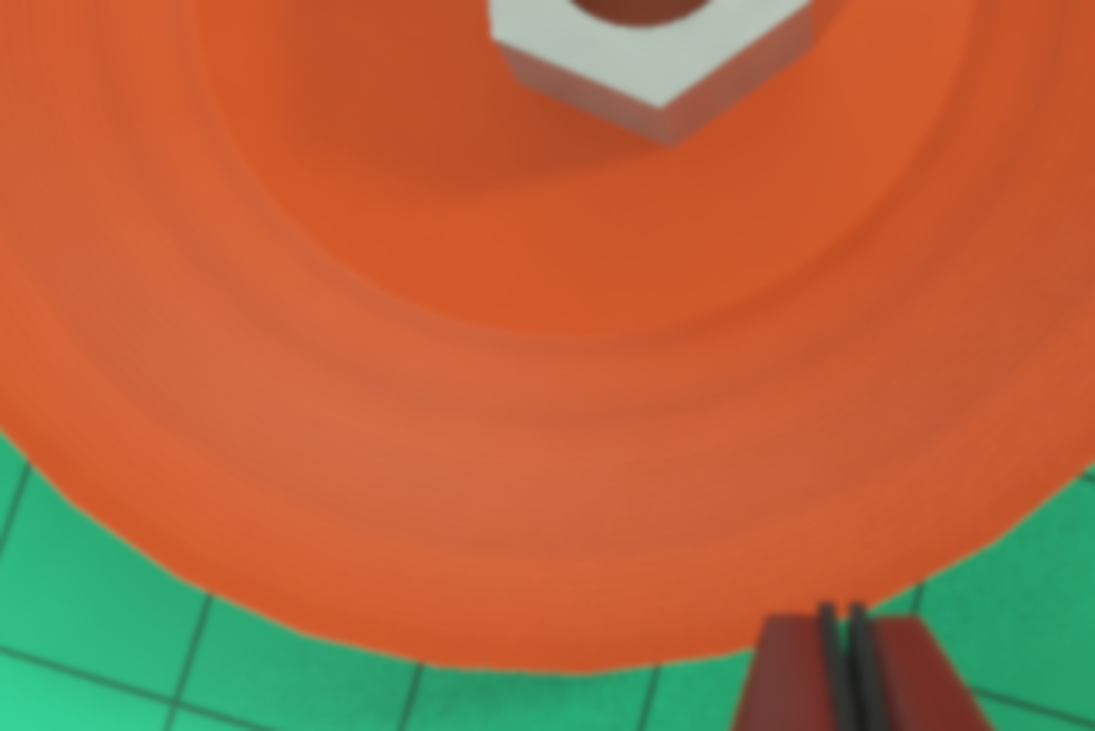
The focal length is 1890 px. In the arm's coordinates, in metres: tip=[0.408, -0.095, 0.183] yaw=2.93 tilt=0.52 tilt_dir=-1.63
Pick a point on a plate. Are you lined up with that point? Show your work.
Plate: at (493, 274)
Spot straight below the gripper: (834, 657)
Gap right in the image ≈ -0.036 m
Gap up in the image ≈ 0.038 m
Image right, in the arm's axes = (cos(yaw), sin(yaw)) = (cos(2.93), sin(2.93)) = (-0.978, 0.210)
Image up, in the arm's axes = (-sin(yaw), cos(yaw)) = (-0.210, -0.978)
Move = gap right * image right + gap up * image up = -0.036 * (-0.978, 0.210) + 0.038 * (-0.210, -0.978) = (0.027, -0.045) m
Target = tip + move = (0.408, -0.095) + (0.027, -0.045) = (0.435, -0.140) m
Distance to move = sqrt(0.027^2 + (-0.045)^2) = 0.052 m
Lined up (within 0.02 m)? 0.052 >= 0.02, so no
